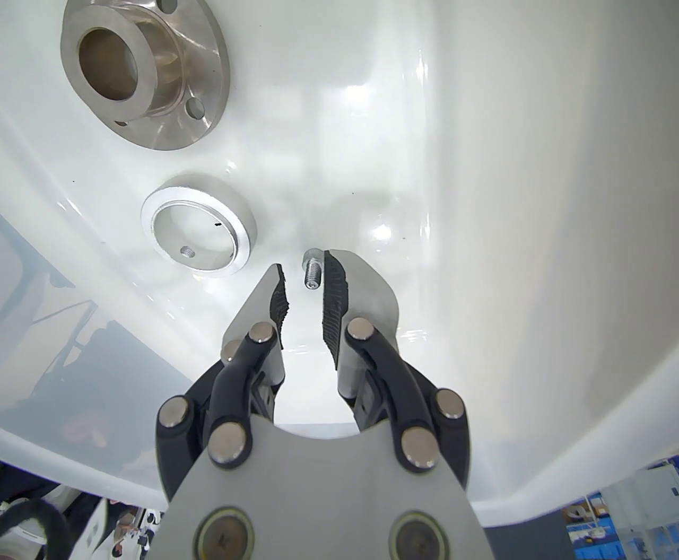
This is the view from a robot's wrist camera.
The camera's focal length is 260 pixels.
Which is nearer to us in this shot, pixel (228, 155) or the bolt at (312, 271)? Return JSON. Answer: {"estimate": "pixel (228, 155)"}
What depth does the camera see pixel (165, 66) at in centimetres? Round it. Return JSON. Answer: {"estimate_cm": 7}
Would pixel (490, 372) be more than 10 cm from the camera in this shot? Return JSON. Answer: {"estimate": true}
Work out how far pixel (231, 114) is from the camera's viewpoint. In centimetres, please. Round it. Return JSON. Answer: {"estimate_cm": 9}
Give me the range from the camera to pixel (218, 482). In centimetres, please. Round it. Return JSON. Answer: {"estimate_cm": 5}
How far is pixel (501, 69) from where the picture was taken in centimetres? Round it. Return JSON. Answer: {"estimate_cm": 8}
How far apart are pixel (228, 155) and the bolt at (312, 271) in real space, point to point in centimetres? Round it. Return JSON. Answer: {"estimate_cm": 6}
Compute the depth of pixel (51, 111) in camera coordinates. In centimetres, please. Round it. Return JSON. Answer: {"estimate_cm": 9}
